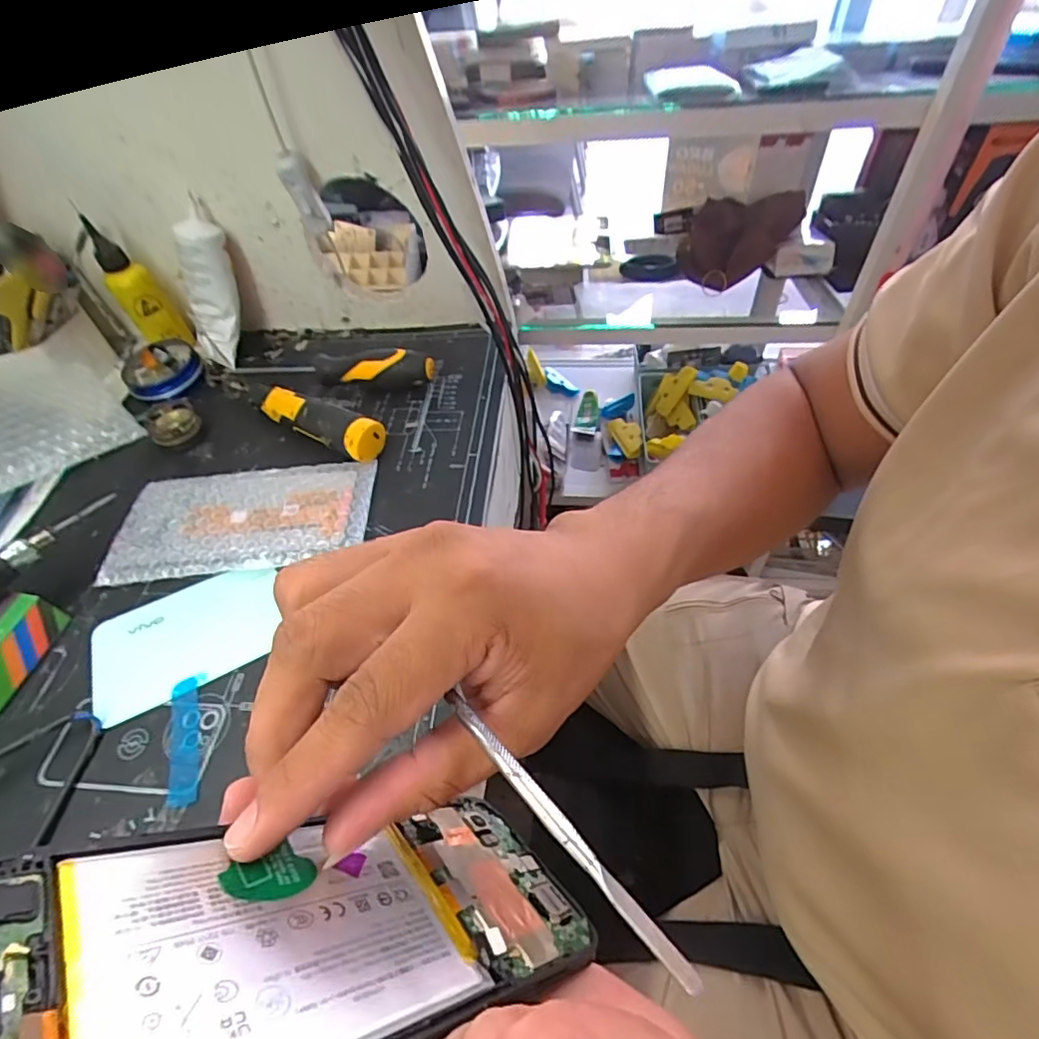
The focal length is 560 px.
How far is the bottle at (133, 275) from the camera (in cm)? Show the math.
Opposite edges: (77, 211), (178, 340)
Physical span ≈ 13.6 cm
Span in the image = √((178 - 77)² + (340 - 211)²) = 164 px
Distance from the camera = focal length · physical span / span in the image = 560 · 13.6 / 164 = 46.4 cm
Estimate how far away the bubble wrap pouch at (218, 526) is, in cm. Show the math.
Opposite edges: (115, 537), (370, 507)
Physical span ≈ 17.8 cm
Span in the image = √((370 - 115)² + (537 - 507)²) = 257 px
Distance from the camera = focal length · physical span / span in the image = 560 · 17.8 / 257 = 38.8 cm
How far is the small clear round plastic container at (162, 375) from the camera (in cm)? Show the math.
Opposite edges: (121, 371), (203, 371)
Physical span ≈ 7.2 cm
Span in the image = 203 - 121 = 82 px
Distance from the camera = focal length · physical span / span in the image = 560 · 7.2 / 82 = 49.2 cm
